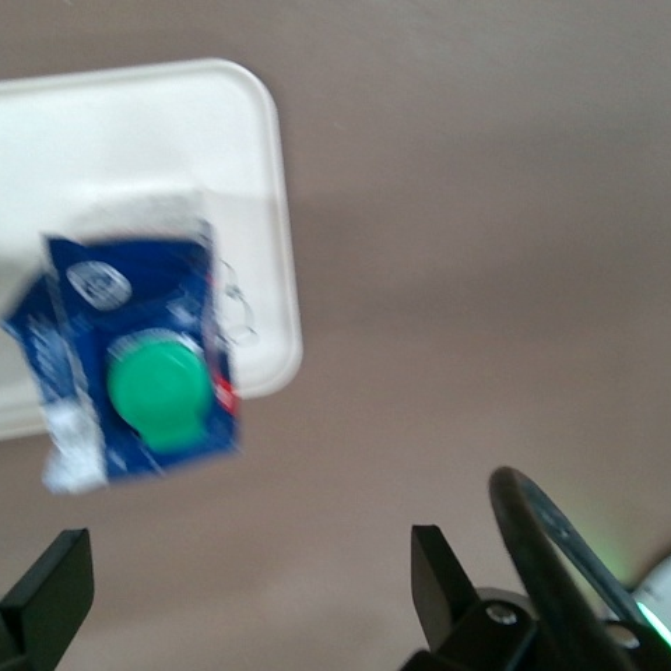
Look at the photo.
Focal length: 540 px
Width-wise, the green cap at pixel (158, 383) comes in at four centimetres.
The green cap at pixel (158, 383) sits eighteen centimetres from the camera.
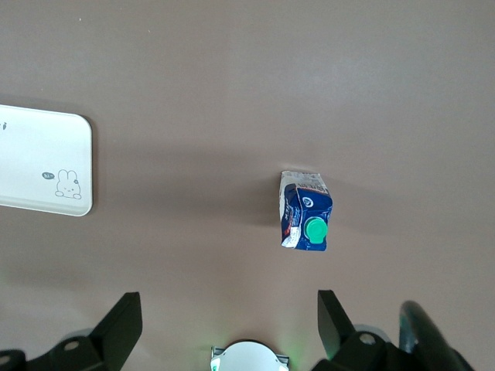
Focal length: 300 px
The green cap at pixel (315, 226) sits forty-two centimetres from the camera.
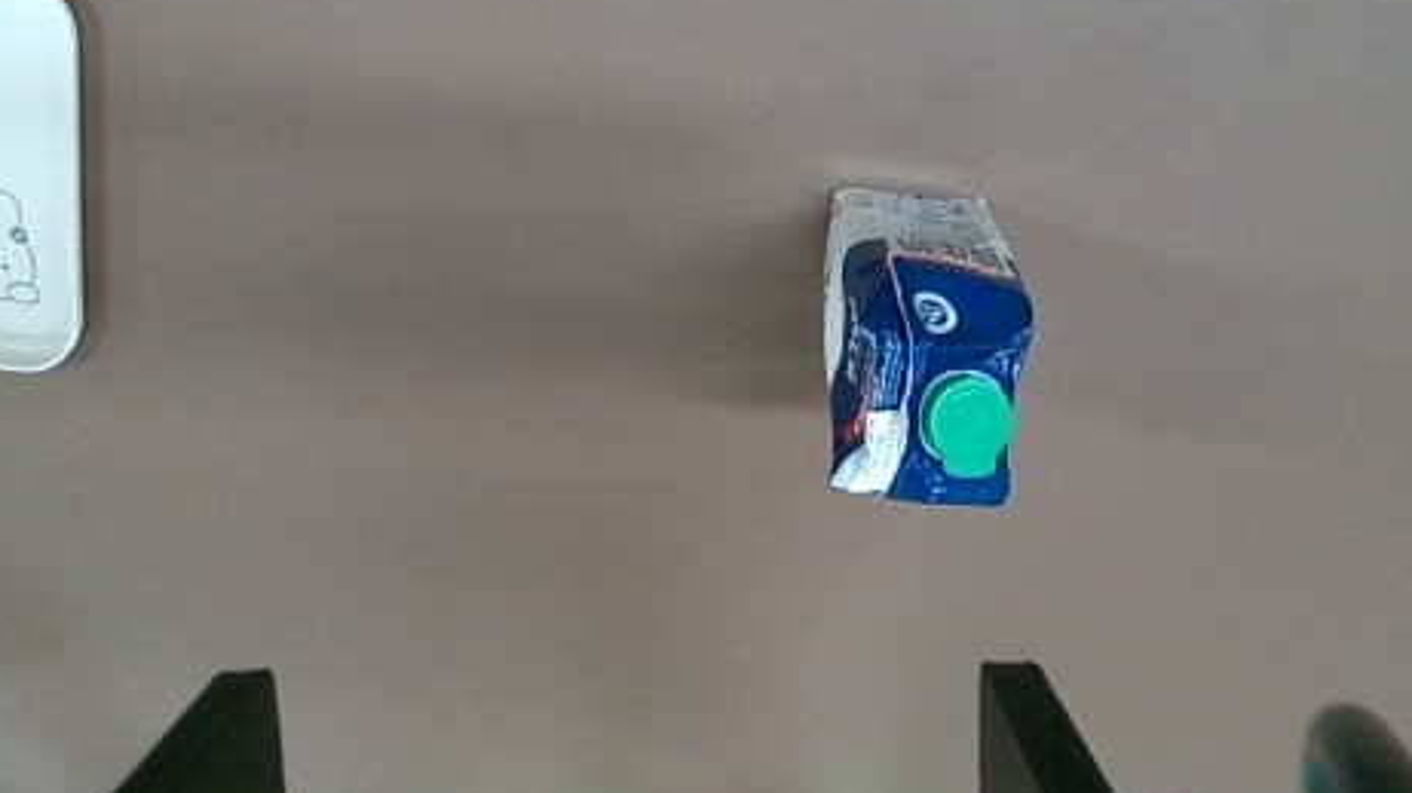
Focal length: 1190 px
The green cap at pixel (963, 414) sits forty-two centimetres from the camera.
